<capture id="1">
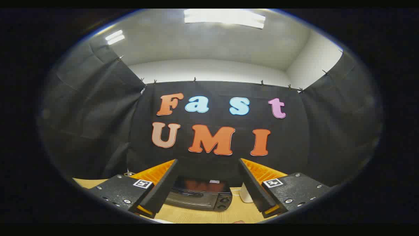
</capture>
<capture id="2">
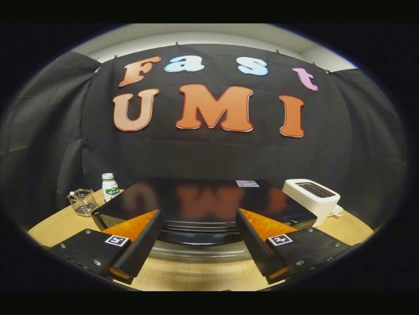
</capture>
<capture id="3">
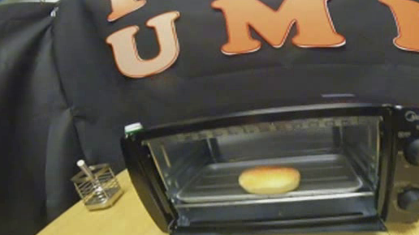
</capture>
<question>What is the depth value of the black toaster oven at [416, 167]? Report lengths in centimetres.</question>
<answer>21.1 centimetres</answer>
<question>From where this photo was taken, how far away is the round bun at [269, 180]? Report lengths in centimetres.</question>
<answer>28.4 centimetres</answer>
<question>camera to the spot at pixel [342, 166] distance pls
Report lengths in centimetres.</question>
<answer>33.6 centimetres</answer>
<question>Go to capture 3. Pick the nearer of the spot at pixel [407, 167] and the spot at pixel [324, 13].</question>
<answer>the spot at pixel [407, 167]</answer>
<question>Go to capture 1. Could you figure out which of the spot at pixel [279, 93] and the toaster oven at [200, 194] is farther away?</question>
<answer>the spot at pixel [279, 93]</answer>
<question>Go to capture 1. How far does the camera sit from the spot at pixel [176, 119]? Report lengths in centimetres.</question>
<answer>100.8 centimetres</answer>
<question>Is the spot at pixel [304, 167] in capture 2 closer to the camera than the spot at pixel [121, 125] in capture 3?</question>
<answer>yes</answer>
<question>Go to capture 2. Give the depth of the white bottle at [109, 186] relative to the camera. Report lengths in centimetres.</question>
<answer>32.0 centimetres</answer>
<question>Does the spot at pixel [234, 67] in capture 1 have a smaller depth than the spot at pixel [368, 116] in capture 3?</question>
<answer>no</answer>
